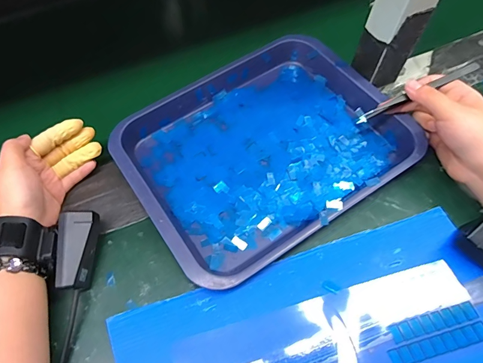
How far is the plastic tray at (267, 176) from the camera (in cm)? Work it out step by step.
Opposite edges: (153, 225), (375, 87)
Real size parallel to the image plane ≈ 28.6 cm
Size in the image = √((375 - 153)² + (225 - 87)²) = 261 px
Focal length ≈ 350 px
Distance from the camera = focal length × real size / size in the image = 350 × 28.6 / 261 = 38.4 cm
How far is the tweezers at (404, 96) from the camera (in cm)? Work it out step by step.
Opposite edges: (356, 119), (477, 62)
Real size parallel to the image plane ≈ 13.6 cm
Size in the image = √((477 - 356)² + (119 - 62)²) = 134 px
Distance from the camera = focal length × real size / size in the image = 350 × 13.6 / 134 = 35.5 cm
